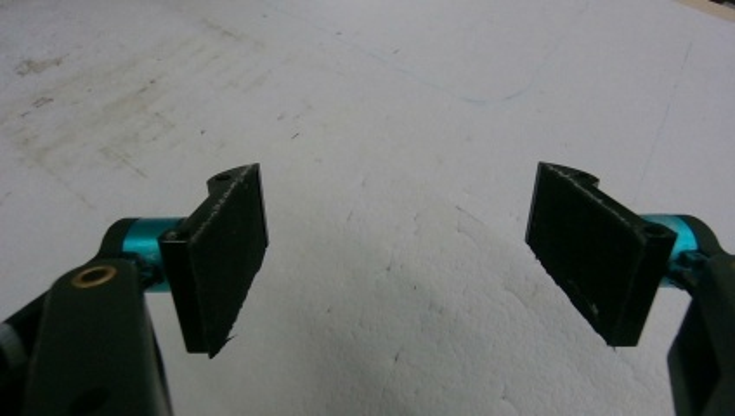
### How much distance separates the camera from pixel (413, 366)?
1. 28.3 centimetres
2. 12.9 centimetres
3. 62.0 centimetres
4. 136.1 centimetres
2

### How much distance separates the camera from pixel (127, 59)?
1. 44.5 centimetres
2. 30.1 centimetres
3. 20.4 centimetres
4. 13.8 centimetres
3

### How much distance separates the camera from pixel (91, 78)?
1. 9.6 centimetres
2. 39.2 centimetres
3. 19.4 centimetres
3

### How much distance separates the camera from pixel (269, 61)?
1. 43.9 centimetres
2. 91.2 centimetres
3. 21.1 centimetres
3

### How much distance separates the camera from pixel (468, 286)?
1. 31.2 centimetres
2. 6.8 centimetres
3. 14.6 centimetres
3

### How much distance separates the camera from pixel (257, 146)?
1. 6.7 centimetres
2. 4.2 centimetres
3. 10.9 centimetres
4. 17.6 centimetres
4

